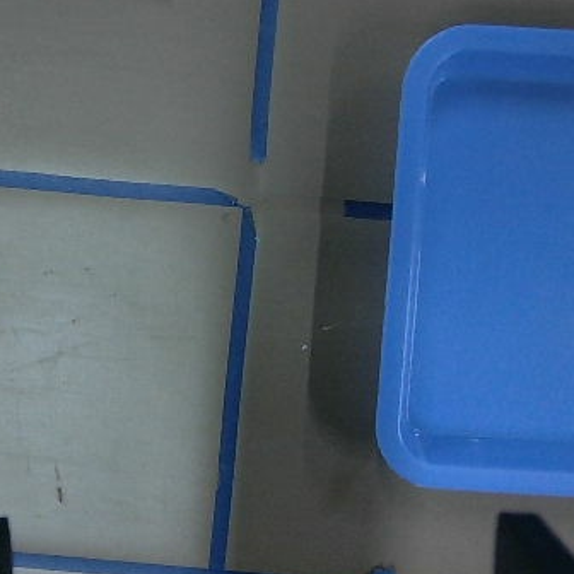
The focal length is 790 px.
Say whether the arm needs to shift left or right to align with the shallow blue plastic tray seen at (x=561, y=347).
right
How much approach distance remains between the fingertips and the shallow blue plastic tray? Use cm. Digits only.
27.0
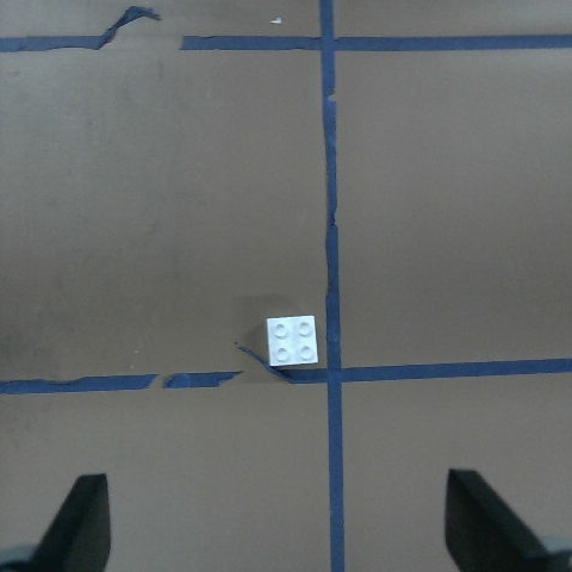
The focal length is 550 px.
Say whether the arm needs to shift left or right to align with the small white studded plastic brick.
right
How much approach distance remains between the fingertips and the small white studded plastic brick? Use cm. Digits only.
20.6
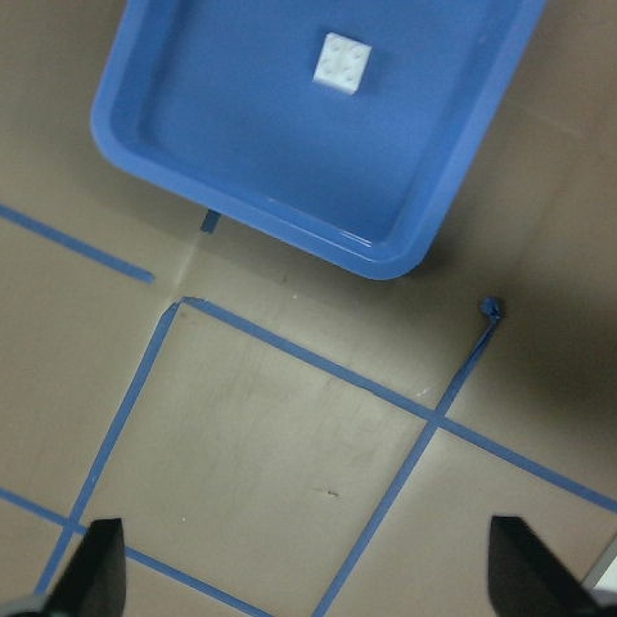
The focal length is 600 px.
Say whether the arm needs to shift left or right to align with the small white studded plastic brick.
right
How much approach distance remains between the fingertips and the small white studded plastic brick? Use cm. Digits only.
28.9
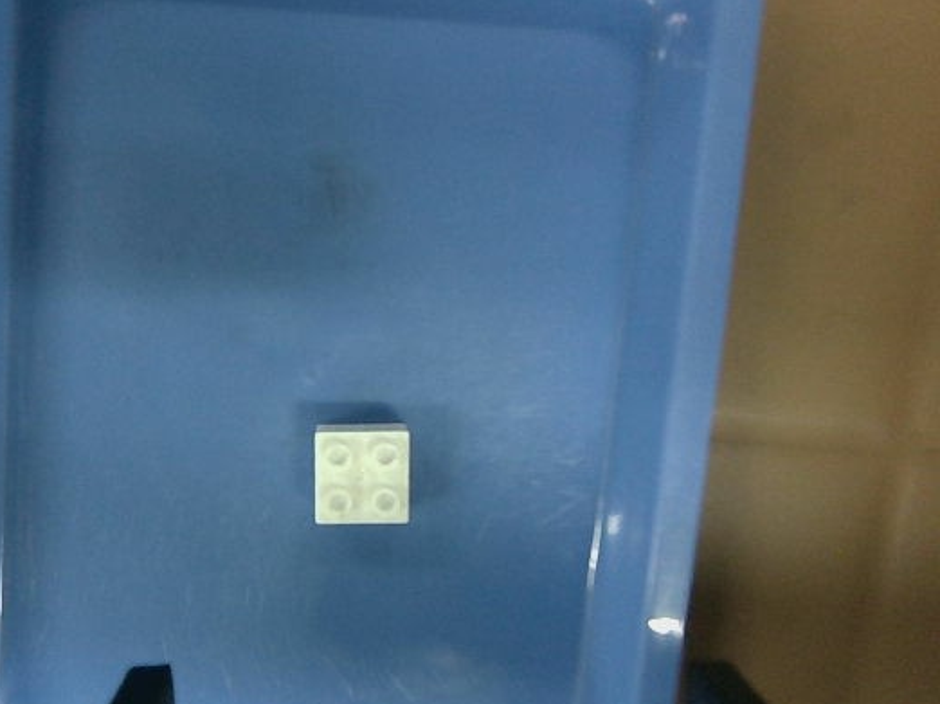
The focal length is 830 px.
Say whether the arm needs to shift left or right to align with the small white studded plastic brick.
left
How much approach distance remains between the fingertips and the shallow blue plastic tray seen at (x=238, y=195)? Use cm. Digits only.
14.4
